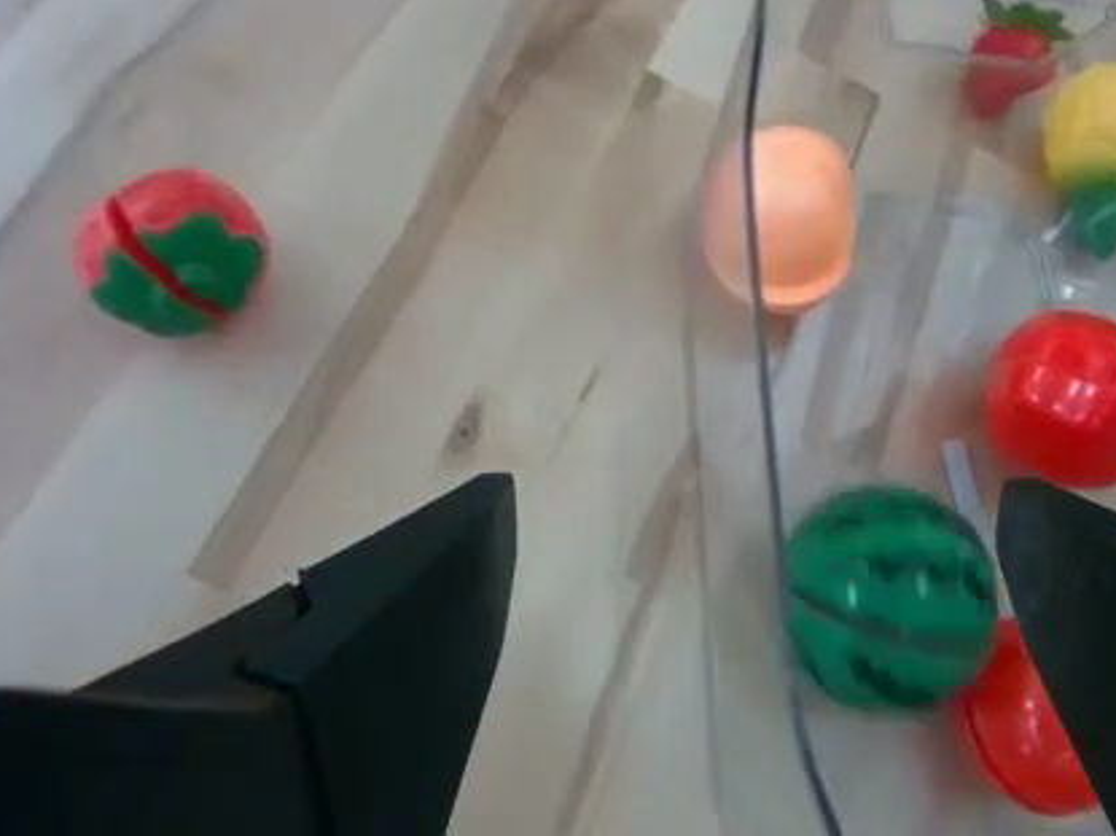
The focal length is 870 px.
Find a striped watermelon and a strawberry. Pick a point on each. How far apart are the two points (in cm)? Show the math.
Striped watermelon: at (894, 576), depth ~ 22.2 cm
Strawberry: at (1017, 28), depth ~ 35.3 cm
Offset in the image plane ~ 20.8 cm
Depth offset = 35.3 - 22.2 = 13.1 cm
Total distance = sqrt(offset in the image plane**2 + depth offset**2) = sqrt(20.8**2 + 13.1**2) = 24.6 cm
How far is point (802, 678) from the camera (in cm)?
26.4
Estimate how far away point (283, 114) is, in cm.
28.3
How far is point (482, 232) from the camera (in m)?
0.29
